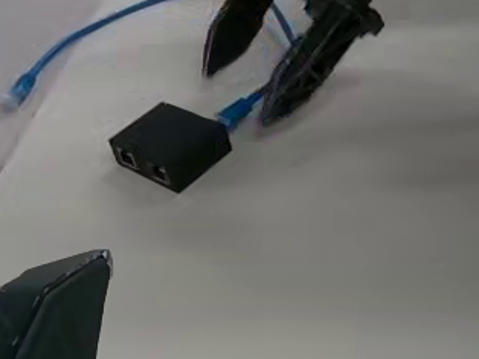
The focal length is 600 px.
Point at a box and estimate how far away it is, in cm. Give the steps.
Location: (170, 144)
Opposite edges: (135, 173), (204, 117)
Size in pixels = √((204 − 135)² + (173 − 117)²) = 89 px
Physical size ≈ 5.0 cm
Distance from the camera = focal length × physical size ÷ size in pixels = 600 × 5.0 ÷ 89 = 33.7 cm
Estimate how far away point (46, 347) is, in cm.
7.2
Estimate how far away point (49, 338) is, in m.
0.073
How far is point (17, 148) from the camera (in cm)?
39.4
